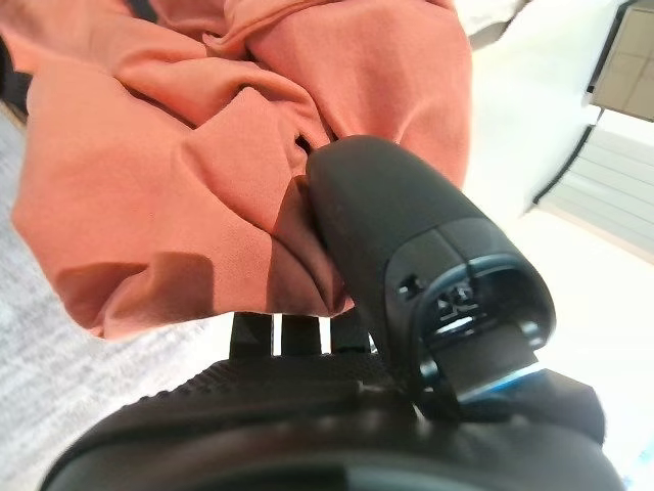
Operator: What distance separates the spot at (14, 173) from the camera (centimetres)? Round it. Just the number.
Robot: 60
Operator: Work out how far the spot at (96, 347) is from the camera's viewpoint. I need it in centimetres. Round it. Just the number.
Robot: 97
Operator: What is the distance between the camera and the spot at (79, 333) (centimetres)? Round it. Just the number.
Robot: 91
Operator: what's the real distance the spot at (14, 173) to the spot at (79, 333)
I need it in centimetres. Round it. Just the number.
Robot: 52
